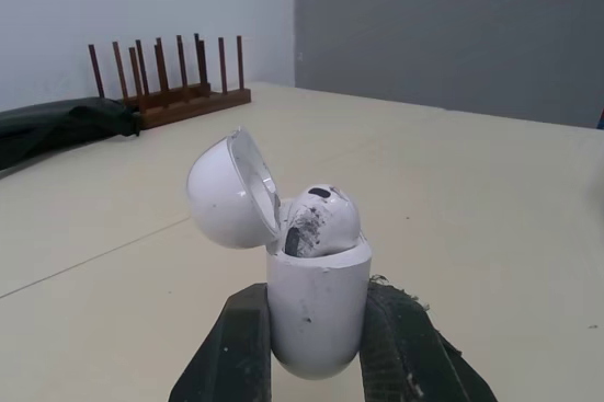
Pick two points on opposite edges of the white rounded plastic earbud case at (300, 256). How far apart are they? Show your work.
Actual span ≈ 4.8 cm
Opposite edges: (228, 136), (357, 350)
Span in the image = √((357 − 228)² + (350 − 136)²) = 250 px
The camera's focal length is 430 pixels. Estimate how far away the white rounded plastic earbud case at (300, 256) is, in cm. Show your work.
Depth = focal length × actual span / span in the image = 430 × 4.8 / 250 = 8.3 cm
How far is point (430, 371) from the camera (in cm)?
6.5
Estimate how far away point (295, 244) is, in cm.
8.0
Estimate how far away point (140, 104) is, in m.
0.564
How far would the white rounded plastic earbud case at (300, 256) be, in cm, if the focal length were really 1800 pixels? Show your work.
Depth = focal length × actual span / span in the image = 1800 × 4.8 / 250 = 34.6 cm
